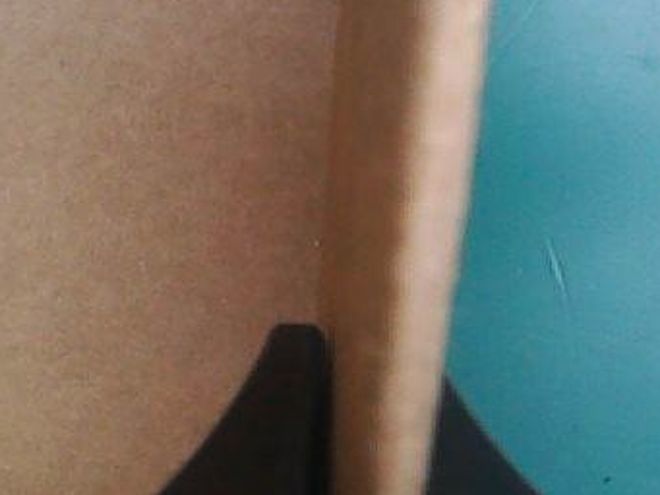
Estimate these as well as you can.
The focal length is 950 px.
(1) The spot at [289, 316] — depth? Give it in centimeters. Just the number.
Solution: 17.4
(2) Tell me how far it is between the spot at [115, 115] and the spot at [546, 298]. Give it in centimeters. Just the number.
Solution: 8.1
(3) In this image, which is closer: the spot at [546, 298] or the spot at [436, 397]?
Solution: spot at [436, 397]
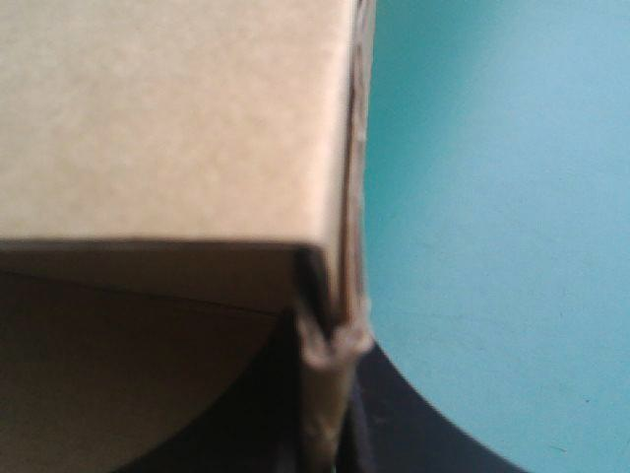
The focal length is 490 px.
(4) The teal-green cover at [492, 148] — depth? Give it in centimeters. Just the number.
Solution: 32.3
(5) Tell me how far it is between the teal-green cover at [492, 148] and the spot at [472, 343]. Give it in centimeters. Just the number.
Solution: 14.0
